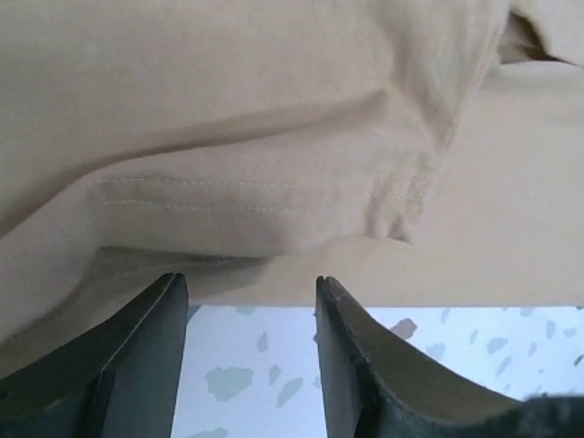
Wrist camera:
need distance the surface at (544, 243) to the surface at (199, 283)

Roughly 0.187 metres.

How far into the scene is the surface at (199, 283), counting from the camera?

Roughly 0.176 metres.

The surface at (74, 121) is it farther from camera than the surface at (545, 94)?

No.

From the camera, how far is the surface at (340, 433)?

Roughly 0.096 metres.

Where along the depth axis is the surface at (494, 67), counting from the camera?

Roughly 0.181 metres.

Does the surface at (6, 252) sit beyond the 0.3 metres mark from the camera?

No.

